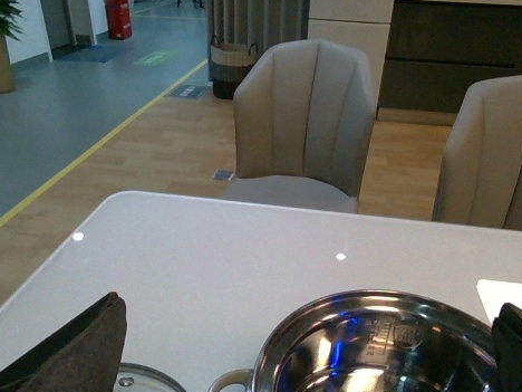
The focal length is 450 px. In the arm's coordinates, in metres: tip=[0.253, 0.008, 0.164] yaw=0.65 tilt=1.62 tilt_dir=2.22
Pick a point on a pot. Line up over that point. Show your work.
Pot: at (270, 373)
Where the gripper would land: below the image
Gap right in the image ≈ 0.000 m
Gap up in the image ≈ 0.176 m
Image right, in the arm's axes = (cos(yaw), sin(yaw)) = (cos(0.65), sin(0.65)) = (0.796, 0.605)
Image up, in the arm's axes = (-sin(yaw), cos(yaw)) = (-0.605, 0.796)
Move = gap right * image right + gap up * image up = 0.000 * (0.796, 0.605) + 0.176 * (-0.605, 0.796) = (-0.106, 0.140) m
Target = tip + move = (0.253, 0.008) + (-0.106, 0.140) = (0.147, 0.148) m
Length of the move = sqrt((-0.106)^2 + 0.140^2) = 0.176 m
Lined up before moving (within 0.02 m)? 0.176 >= 0.02, so no
